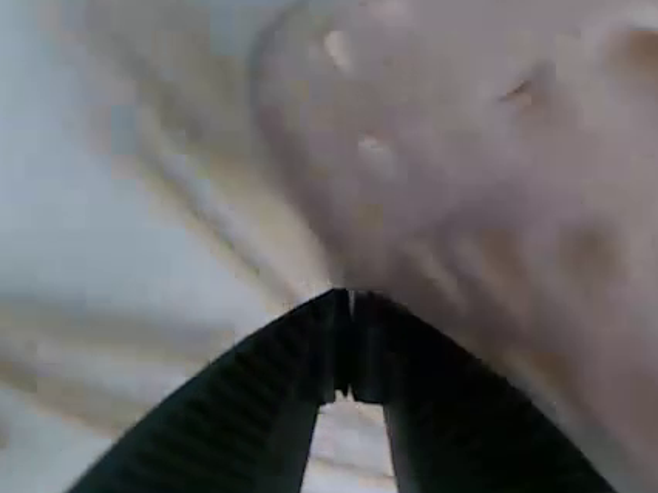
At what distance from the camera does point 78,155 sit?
0.455 ft

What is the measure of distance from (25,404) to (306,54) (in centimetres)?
9.9

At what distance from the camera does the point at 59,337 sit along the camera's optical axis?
0.154 meters

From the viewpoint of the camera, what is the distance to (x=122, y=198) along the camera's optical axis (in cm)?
14.1

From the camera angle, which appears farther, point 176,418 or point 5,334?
point 5,334

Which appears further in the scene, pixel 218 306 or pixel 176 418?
pixel 218 306

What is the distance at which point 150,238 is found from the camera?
0.471ft

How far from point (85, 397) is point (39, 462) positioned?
0.070 ft

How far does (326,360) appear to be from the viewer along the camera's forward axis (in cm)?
12.1

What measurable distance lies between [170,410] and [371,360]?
36 millimetres

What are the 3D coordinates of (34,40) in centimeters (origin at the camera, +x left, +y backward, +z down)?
(5.4, -13.1, -3.8)

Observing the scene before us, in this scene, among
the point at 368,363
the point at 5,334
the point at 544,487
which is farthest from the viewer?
the point at 5,334

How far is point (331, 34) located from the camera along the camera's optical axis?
0.425 feet

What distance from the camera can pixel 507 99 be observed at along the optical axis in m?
0.135

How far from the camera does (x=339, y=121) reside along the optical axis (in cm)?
13.4

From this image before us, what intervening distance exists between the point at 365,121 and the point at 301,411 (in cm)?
5.7

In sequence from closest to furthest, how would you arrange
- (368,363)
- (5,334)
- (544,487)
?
(544,487)
(368,363)
(5,334)

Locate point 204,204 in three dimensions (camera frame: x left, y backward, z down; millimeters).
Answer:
(24, -139, -8)

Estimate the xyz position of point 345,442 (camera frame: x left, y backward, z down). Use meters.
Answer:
(-0.004, -0.159, 0.044)

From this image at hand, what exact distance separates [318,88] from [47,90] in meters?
0.051

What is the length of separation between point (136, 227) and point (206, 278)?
0.056ft

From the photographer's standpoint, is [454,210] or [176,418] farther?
[454,210]

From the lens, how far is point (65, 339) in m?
0.154
